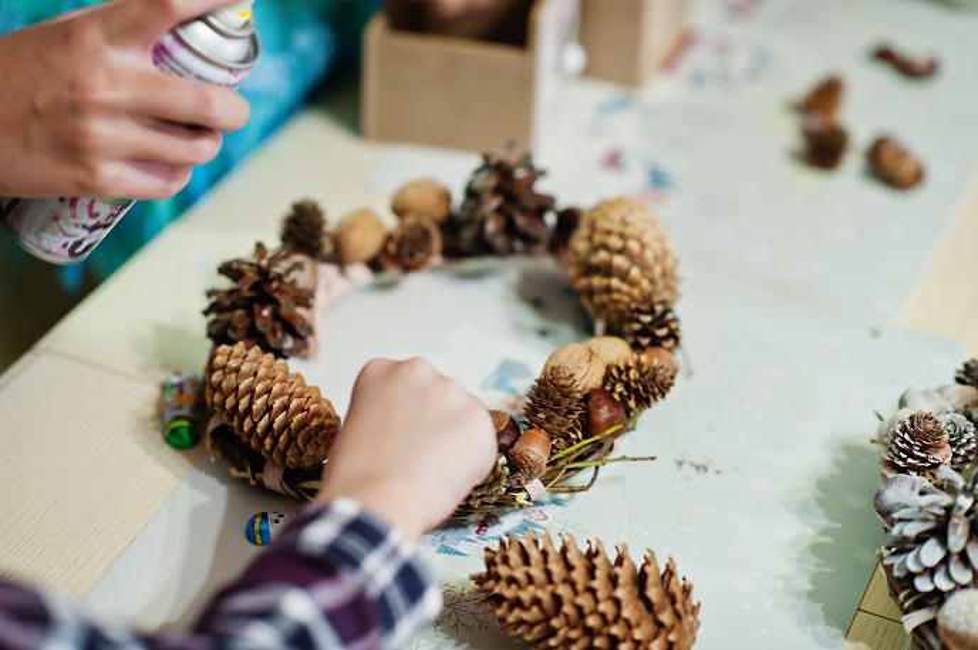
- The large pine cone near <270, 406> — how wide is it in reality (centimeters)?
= 4.9
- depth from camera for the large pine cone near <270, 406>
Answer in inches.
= 38.7
